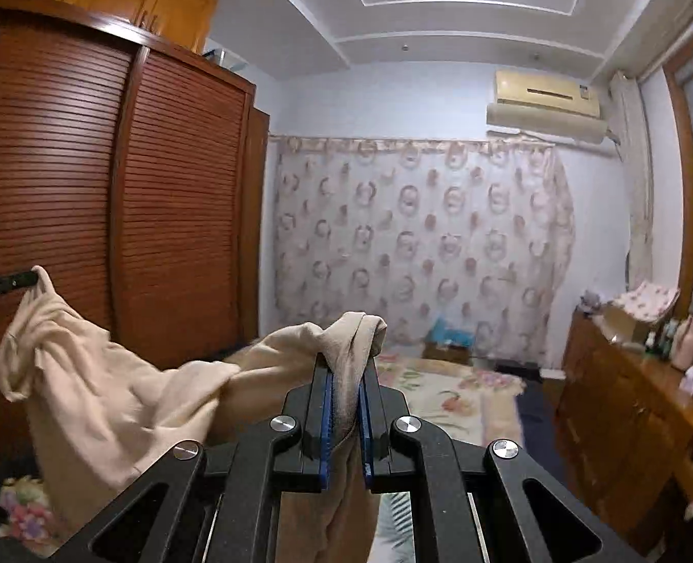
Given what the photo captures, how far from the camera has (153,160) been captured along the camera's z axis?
3.410 ft

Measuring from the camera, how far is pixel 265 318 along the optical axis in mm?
2633

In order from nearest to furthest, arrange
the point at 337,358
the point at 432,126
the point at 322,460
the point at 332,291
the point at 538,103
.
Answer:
the point at 322,460, the point at 337,358, the point at 538,103, the point at 432,126, the point at 332,291

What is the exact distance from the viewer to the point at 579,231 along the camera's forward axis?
175.8 centimetres

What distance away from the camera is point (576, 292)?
181.4cm

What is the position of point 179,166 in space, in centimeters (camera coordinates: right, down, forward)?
(-71.3, -49.0, 117.6)

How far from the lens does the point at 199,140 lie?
1.254 m

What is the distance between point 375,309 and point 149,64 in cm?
205.6

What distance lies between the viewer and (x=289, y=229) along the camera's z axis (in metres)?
2.447

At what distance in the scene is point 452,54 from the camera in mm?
1808

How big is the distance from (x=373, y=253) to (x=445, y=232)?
0.532 m

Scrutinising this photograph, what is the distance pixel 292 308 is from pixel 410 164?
55.81 inches

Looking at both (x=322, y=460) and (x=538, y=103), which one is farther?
(x=538, y=103)

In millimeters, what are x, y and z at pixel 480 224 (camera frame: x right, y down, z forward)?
(900, -385, 2003)

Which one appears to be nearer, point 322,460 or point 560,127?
point 322,460

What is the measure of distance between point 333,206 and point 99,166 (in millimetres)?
1682

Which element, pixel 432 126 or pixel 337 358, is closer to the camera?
pixel 337 358

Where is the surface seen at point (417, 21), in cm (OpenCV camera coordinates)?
(46.5, -170.3, 155.2)

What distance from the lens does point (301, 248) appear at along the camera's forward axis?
2.440m

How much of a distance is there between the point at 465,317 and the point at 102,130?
90.41 inches

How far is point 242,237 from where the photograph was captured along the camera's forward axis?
1.787m

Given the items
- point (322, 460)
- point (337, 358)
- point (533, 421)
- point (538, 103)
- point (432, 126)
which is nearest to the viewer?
point (322, 460)

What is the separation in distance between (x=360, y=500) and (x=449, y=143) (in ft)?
7.392
